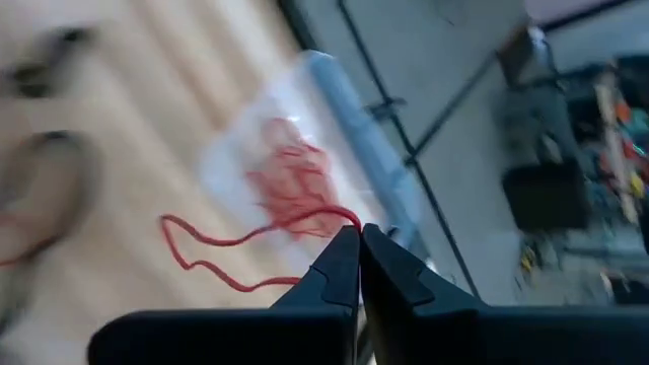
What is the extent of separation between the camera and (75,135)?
220mm

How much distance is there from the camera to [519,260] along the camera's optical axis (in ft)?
10.252

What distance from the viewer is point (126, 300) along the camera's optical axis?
0.230m

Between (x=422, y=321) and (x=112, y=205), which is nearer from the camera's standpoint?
(x=422, y=321)

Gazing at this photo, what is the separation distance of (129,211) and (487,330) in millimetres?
259

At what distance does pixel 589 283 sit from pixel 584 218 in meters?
2.241

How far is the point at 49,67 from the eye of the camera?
21.4 centimetres

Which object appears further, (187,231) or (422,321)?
(187,231)

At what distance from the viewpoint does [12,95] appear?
20.0 centimetres

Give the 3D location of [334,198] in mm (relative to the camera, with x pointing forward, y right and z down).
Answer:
(376, 4, 18)

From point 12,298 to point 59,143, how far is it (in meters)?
0.096

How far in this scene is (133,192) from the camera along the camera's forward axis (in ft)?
0.788

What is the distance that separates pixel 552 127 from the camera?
115.92 inches

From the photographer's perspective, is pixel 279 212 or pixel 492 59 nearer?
pixel 279 212

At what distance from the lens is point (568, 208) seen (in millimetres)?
2759

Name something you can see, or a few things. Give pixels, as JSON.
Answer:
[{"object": "clear basket", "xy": [305, 152]}, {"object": "red band", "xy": [228, 254]}]

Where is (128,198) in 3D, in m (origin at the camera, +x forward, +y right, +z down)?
(0.238, -0.147, 0.011)

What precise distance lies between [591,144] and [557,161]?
0.287 metres
